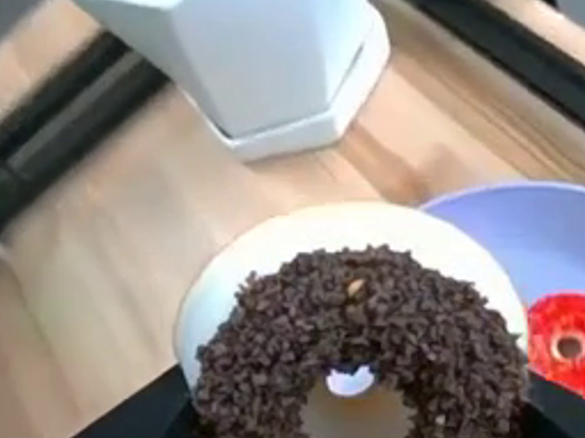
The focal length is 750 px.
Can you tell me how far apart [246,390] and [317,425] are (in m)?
0.013

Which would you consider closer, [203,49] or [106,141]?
[203,49]

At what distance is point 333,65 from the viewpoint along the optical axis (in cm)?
41.5

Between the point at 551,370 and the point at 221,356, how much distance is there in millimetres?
251

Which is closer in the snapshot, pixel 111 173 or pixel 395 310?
pixel 395 310

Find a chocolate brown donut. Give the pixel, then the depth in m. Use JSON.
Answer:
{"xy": [361, 402], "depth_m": 0.095}

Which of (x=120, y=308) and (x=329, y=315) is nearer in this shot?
(x=329, y=315)

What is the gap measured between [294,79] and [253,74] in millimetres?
25

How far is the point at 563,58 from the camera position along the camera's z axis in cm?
38.9

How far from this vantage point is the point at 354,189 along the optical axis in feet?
1.379

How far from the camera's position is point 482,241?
356 millimetres

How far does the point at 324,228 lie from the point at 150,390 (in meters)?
0.030

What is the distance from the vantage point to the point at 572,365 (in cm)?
30.5

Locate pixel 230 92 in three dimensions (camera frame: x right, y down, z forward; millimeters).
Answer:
(-33, -67, 403)

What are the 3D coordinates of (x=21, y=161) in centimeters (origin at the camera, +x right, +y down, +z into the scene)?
(-19.3, -4.0, 53.2)

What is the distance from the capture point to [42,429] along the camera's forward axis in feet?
1.400

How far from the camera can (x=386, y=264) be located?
0.286ft

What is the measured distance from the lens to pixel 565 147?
377 millimetres
